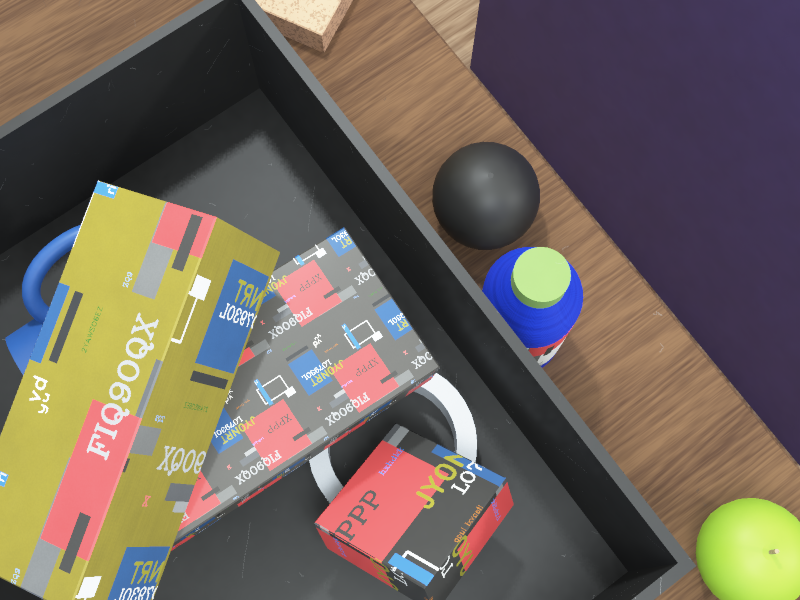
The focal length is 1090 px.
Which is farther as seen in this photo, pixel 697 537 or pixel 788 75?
pixel 788 75

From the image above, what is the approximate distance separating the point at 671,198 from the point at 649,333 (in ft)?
2.529

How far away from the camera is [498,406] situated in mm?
671

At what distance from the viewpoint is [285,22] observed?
72.3 cm

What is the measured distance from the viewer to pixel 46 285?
69.0 cm

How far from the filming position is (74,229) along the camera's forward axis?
0.599m

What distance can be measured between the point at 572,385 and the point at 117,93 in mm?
323

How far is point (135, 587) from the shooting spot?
1.725 ft

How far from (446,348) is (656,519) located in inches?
7.47

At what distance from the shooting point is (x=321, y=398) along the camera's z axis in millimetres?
575

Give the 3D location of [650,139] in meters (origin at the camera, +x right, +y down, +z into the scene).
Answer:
(0.314, -0.201, 1.368)

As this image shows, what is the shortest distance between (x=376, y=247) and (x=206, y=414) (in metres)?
0.200

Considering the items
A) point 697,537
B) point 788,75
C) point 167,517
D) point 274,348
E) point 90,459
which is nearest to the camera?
point 90,459

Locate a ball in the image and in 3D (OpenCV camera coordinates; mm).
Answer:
[486,195], at (51, -62, 643)

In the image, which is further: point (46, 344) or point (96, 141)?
point (96, 141)

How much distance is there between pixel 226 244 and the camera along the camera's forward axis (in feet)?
1.678

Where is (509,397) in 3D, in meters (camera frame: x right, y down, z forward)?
(0.064, 0.057, 0.637)

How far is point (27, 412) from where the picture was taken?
51.0cm

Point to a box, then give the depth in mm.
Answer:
(415, 515), 585 mm
